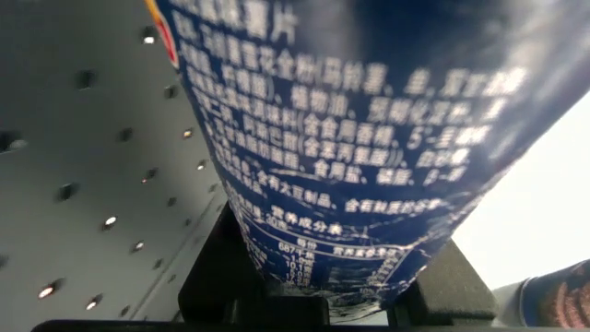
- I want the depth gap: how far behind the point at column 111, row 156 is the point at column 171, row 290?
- My estimate is 3 inches.
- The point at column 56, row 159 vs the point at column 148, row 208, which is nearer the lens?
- The point at column 56, row 159 is in front.
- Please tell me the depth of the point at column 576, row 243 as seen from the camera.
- The point at column 576, row 243 sits about 10 inches away.
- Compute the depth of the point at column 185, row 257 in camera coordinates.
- It's about 7 inches away.
